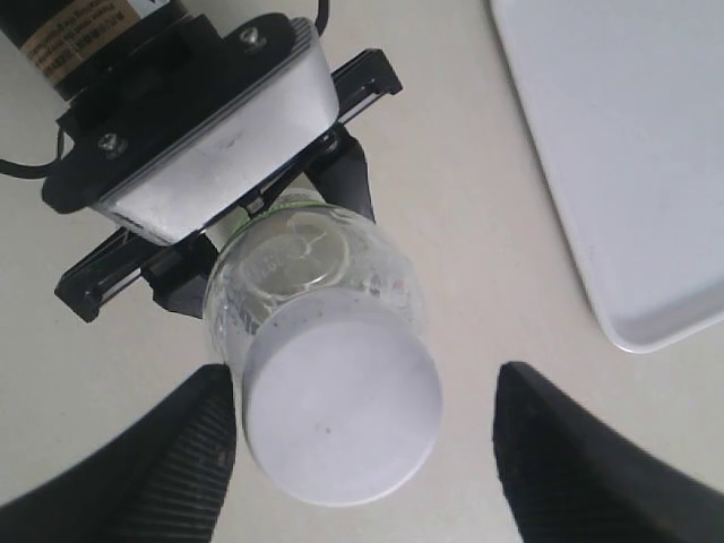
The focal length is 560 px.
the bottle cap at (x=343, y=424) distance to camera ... 0.105m
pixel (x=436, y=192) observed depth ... 0.323m
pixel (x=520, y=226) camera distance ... 0.333m
